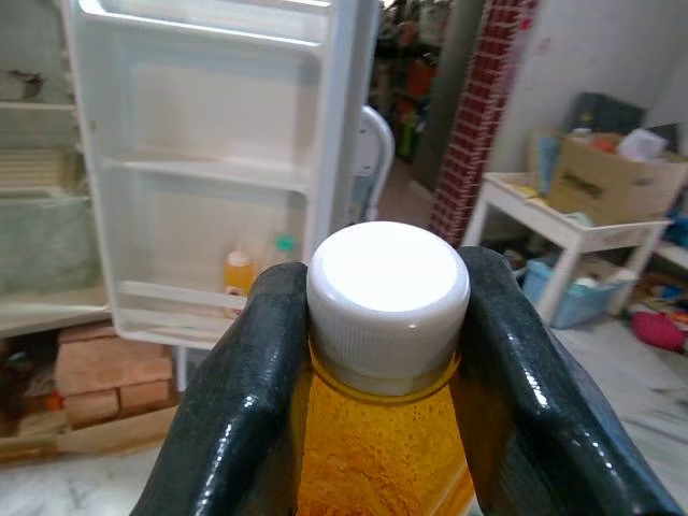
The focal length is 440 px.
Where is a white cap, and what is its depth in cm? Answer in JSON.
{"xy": [388, 284], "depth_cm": 7.1}
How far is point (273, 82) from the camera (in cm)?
65.1
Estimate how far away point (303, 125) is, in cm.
67.6
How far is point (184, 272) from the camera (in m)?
0.810
